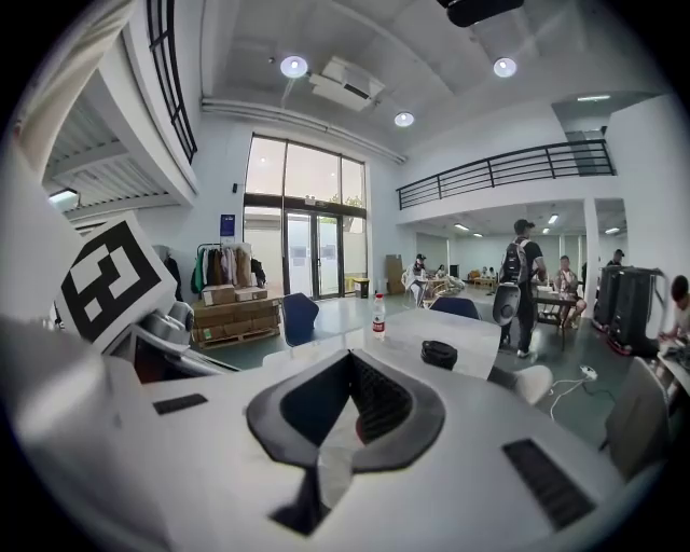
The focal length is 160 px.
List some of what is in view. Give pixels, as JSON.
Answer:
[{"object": "water bottle", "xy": [378, 317]}]

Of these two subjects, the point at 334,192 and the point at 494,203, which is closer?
the point at 494,203

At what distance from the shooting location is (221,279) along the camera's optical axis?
2626 mm

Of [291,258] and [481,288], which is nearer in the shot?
[291,258]

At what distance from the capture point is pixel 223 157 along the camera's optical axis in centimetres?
265.8

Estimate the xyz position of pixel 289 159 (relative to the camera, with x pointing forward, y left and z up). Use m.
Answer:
(3.679, 1.593, 3.034)

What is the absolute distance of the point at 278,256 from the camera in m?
3.81

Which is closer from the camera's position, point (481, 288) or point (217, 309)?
point (217, 309)

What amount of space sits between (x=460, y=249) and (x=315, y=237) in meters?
5.37

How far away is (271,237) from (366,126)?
4.27 m

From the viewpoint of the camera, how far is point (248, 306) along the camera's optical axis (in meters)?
2.15

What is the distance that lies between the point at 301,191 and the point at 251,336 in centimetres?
360.1

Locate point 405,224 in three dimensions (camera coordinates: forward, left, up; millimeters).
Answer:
(5459, -2006, 1696)

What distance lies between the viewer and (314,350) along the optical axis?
68.3 centimetres

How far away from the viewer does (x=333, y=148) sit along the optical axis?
4025mm

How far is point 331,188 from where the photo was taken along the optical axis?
4.35 metres

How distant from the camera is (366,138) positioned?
3.90 meters

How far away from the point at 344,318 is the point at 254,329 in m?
1.66
